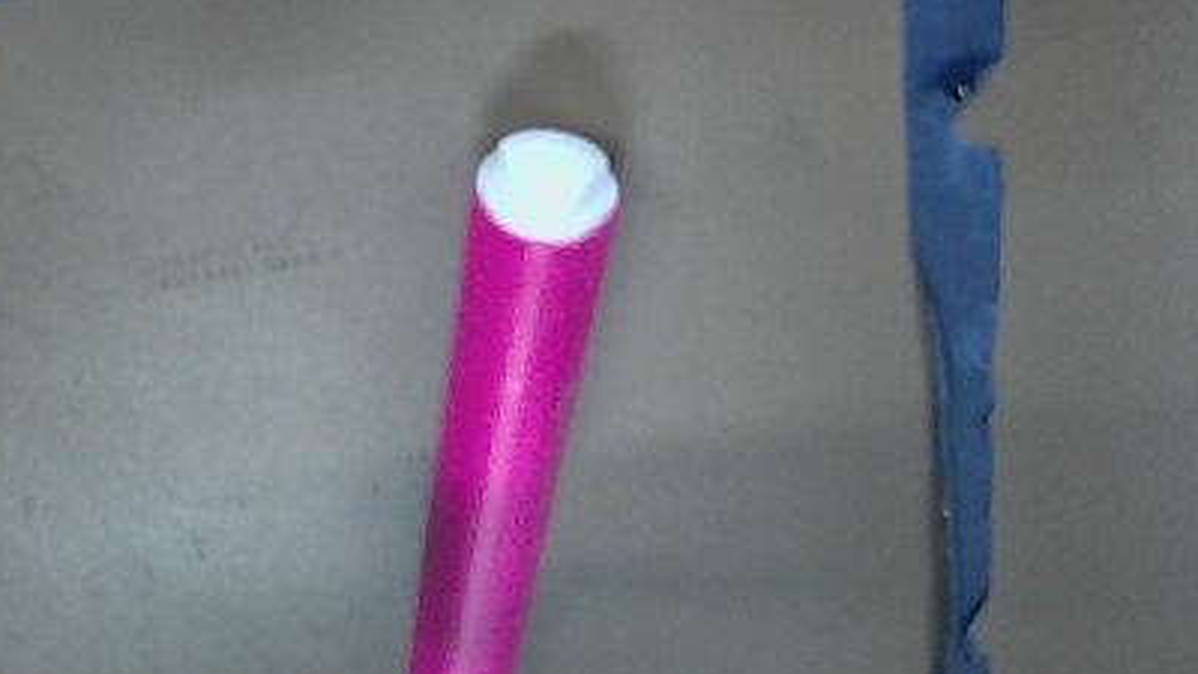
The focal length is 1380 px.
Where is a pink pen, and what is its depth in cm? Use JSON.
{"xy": [543, 229], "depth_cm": 14.3}
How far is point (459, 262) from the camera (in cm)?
16.3
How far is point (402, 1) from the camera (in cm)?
14.3
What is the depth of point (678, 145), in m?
0.151
